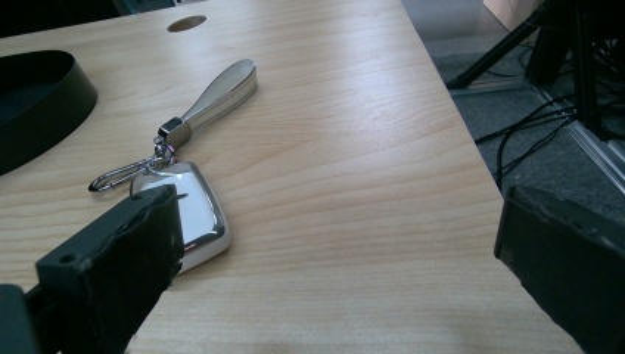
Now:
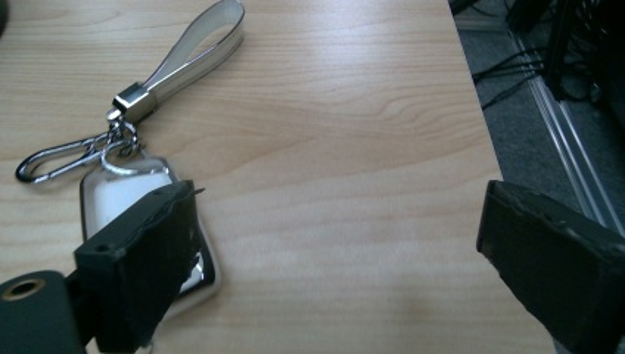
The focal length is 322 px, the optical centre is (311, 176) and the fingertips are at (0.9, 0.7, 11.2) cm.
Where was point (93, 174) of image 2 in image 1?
[140, 177]
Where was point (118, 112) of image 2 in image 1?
[161, 138]
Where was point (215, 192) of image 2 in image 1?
[231, 185]
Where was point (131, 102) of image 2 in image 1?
[171, 130]
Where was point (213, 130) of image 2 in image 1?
[232, 146]
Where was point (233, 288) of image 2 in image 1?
[244, 249]
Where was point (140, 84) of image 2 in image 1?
[178, 118]
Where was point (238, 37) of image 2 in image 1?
[252, 85]
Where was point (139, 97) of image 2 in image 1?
[177, 126]
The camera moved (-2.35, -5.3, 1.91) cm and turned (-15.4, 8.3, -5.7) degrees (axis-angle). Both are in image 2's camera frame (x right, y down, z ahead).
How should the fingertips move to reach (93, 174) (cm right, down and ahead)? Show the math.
Match in image 1: (140, 177)
Lens distortion: small
Without the rotation = (140, 177) rotated by (15.4, -8.3, 5.7) degrees = (70, 62)
Disparity in y = 62 - 174 = -112 px
Pixels from centre = 62 - 176 = -114 px
Depth = (focal length · move down - pixels from centre · move ahead) / disparity = (322 · (-5.3) - (-114) · 1.91) / (-112) = (-1706.6 - (-217.74)) / (-112) = -1488.86 / (-112) = 13.3 cm
Right of the camera = (x - centre x) · depth / focal length = (93 - 311) · 13.3 / 322 = -9.0 cm
Down from the camera = (y - centre y) · depth / focal length = (174 - 176) · 13.3 / 322 = -0.1 cm
From the fingertips = (right, down, depth) - fingertips = (-9.0, -0.1, 13.3) - (0.9, 0.7, 11.2) = (-9.9, -0.8, 2.1) cm
Between the fingers? no
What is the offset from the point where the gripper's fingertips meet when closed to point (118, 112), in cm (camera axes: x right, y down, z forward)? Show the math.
Match in image 1: (161, 138)
Lens distortion: small
Without the rotation = (161, 138) rotated by (15.4, -8.3, 5.7) degrees = (94, 17)
Disparity in y = 17 - 112 = -95 px
Pixels from centre = 17 - 176 = -159 px
Depth = (focal length · move down - pixels from centre · move ahead) / disparity = (322 · (-5.3) - (-159) · 1.91) / (-95) = (-1706.6 - (-303.69)) / (-95) = -1402.91 / (-95) = 14.8 cm
Right of the camera = (x - centre x) · depth / focal length = (118 - 311) · 14.8 / 322 = -8.9 cm
Down from the camera = (y - centre y) · depth / focal length = (112 - 176) · 14.8 / 322 = -2.9 cm
From the fingertips = (right, down, depth) - fingertips = (-8.9, -2.9, 14.8) - (0.9, 0.7, 11.2) = (-9.8, -3.6, 3.6) cm
Between the fingers? no
